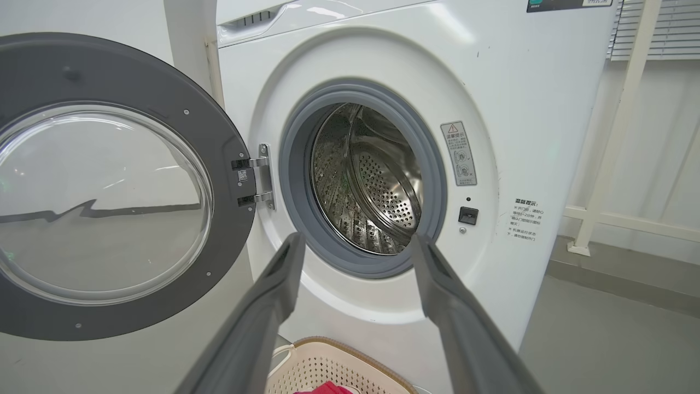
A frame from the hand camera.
1. Which has the larger distance to the camera, the spot at (x=241, y=106) or the spot at (x=631, y=299)?
(1) the spot at (x=631, y=299)
(2) the spot at (x=241, y=106)
1
2. the depth at the spot at (x=563, y=25)?
(1) 23.7 cm
(2) 37.9 cm
1
3. How far back is the spot at (x=315, y=259) relative to the spot at (x=307, y=121), as seen by the camera?
(1) 9.6 cm
(2) 13.9 cm
1
4. From the spot at (x=307, y=121), how far is the spot at (x=315, y=259)?
(1) 59.8 cm
(2) 28.1 cm
2
5. i need the depth for the spot at (x=631, y=139)
(1) 98.2 cm
(2) 768.9 cm
(3) 387.3 cm
(4) 195.0 cm
1
6. What's the distance to the spot at (x=306, y=213) from the camera position?
(1) 9.0 cm
(2) 16.9 cm
(3) 59.5 cm
(4) 31.7 cm
3
7. How far is it from the spot at (x=631, y=139) over to the spot at (x=563, y=25)?
(1) 168.0 cm
(2) 117.1 cm
2
